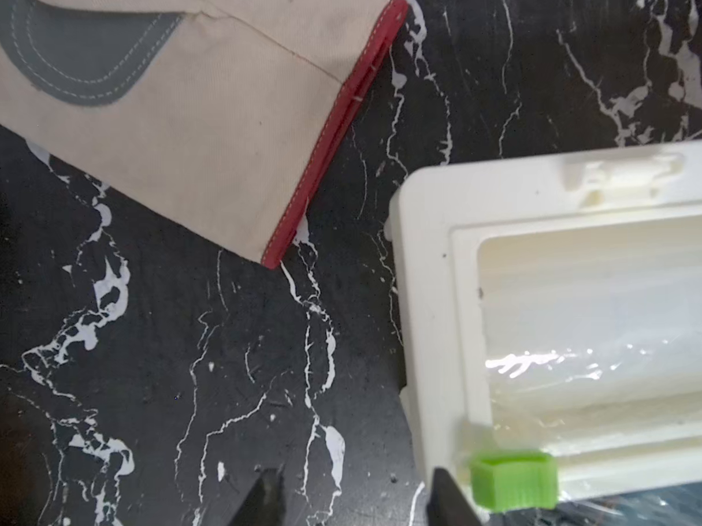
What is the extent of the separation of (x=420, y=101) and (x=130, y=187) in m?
0.14

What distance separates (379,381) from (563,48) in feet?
0.57

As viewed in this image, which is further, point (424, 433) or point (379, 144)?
point (379, 144)

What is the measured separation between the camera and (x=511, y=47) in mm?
185

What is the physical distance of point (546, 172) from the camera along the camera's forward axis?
0.350 feet

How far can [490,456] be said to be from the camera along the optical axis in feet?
0.34

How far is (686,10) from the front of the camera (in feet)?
0.61

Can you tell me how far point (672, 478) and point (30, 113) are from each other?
0.883 feet

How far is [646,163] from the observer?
10.5 cm

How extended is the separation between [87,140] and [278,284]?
103 mm

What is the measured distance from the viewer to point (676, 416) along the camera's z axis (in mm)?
114

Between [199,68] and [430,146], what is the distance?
109mm

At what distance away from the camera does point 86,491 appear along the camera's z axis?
179 mm

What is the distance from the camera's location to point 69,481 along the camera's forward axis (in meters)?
0.18

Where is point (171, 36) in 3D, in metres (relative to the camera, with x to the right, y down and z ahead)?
(-0.080, -0.094, 0.176)

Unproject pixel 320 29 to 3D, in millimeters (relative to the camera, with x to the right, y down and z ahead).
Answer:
(-13, -96, 173)

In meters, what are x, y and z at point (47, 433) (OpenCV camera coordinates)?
(-0.140, 0.074, 0.179)

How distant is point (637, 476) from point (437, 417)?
59 mm

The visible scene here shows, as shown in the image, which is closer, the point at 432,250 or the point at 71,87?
the point at 432,250

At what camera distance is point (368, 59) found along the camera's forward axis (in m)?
0.17
